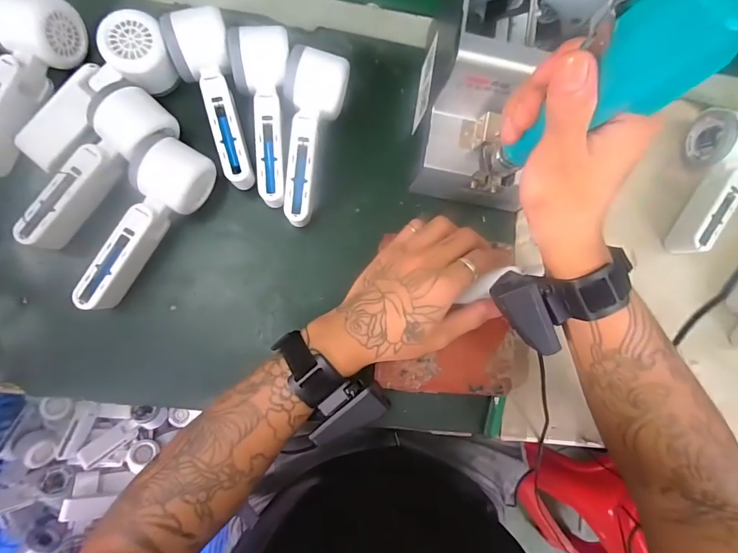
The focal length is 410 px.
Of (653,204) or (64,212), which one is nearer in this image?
(64,212)

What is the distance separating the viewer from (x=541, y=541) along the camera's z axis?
108.9 cm

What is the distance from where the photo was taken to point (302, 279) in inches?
16.19

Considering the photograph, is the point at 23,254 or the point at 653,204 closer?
the point at 23,254

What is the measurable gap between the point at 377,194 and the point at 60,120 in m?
0.292

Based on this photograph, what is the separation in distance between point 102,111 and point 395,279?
11.70 inches

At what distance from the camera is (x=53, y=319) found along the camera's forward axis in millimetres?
345

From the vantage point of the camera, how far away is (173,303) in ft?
1.290

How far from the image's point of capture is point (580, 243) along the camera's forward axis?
27.1 cm

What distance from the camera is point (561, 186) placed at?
0.247 m

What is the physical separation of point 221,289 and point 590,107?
335mm

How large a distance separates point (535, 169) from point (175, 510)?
0.344m

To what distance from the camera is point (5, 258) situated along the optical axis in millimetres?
383

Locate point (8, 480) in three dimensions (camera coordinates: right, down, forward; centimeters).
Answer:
(-68.0, 38.5, 76.7)

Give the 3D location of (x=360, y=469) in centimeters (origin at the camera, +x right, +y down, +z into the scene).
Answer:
(-1.0, 22.9, 48.3)

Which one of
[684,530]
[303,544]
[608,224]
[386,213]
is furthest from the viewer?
[608,224]

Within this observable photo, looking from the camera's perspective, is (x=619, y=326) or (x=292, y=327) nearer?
(x=619, y=326)

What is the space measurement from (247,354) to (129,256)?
0.137 m

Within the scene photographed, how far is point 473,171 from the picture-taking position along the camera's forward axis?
1.183 feet

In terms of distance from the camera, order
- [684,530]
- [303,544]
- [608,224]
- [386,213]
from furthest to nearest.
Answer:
[608,224], [386,213], [303,544], [684,530]

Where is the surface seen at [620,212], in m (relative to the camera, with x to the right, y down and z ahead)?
(0.296, -0.076, 0.480)

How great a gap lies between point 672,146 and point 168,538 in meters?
0.629

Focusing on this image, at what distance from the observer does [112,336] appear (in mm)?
368
